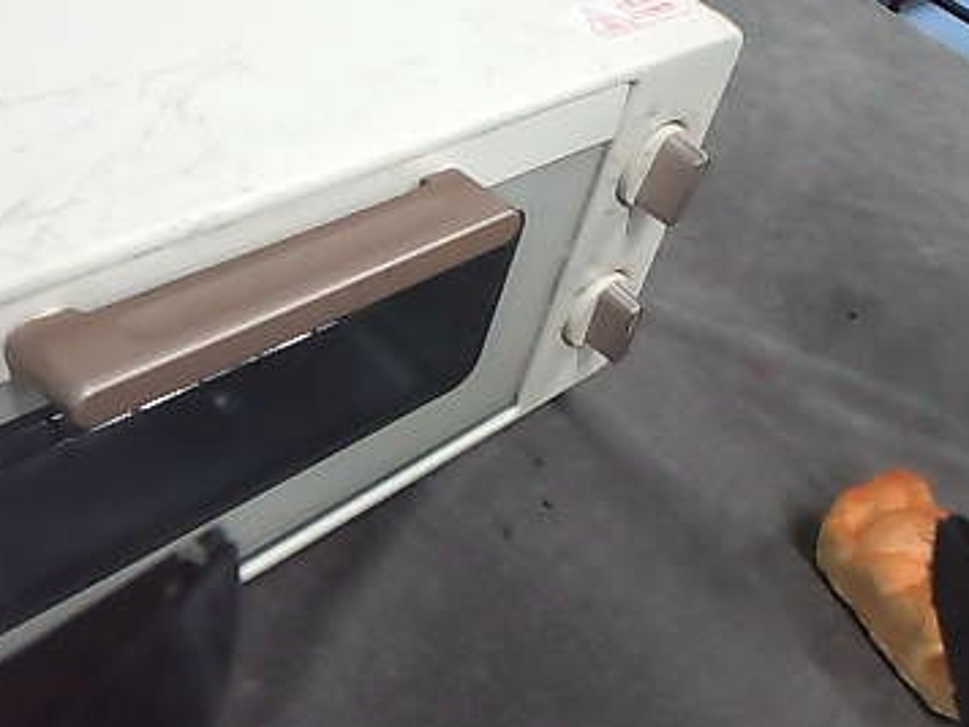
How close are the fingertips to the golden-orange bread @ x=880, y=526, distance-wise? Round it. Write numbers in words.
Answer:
forty-two centimetres
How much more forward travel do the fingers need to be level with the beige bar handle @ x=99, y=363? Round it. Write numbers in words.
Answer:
thirteen centimetres
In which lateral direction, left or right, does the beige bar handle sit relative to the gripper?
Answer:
left
